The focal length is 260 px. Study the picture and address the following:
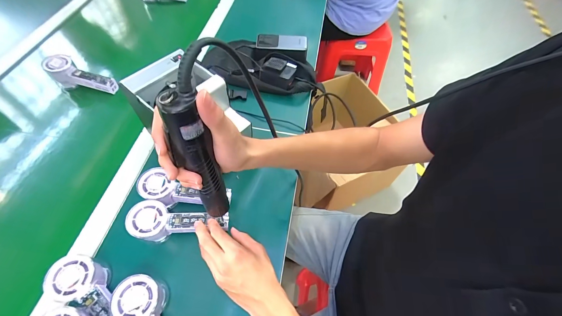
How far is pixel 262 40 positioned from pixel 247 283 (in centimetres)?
56.2

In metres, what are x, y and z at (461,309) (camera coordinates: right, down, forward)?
(0.151, 0.127, 0.214)

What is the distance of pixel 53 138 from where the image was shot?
542 mm

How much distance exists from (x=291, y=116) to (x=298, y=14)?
81.7 centimetres

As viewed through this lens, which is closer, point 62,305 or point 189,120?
point 189,120

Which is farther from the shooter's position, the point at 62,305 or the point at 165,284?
the point at 165,284

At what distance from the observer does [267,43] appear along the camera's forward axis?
0.653 meters

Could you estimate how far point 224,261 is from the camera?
1.154 feet

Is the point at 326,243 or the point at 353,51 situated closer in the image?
the point at 326,243

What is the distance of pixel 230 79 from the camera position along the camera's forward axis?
0.625 m

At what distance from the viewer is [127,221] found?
0.384 meters

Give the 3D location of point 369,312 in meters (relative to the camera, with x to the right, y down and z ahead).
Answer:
(0.140, 0.244, 0.405)

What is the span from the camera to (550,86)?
0.668 feet

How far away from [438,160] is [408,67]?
6.755 feet

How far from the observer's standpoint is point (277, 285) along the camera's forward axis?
0.366 m

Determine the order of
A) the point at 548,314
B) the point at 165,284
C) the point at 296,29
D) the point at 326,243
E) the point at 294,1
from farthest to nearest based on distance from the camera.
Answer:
the point at 296,29, the point at 294,1, the point at 326,243, the point at 165,284, the point at 548,314

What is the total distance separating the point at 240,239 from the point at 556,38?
426 millimetres

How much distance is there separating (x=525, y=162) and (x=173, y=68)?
473mm

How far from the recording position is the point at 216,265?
1.160 feet

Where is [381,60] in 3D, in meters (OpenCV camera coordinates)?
(0.528, -0.513, 1.339)

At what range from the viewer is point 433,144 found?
308mm

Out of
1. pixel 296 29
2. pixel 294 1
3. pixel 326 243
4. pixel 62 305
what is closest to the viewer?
pixel 62 305

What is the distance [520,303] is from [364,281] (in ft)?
0.960
